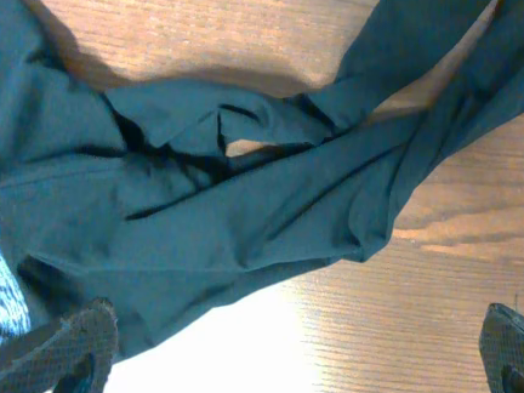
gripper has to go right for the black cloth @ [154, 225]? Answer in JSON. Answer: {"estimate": false}
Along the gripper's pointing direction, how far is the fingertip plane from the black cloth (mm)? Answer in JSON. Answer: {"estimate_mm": 174}
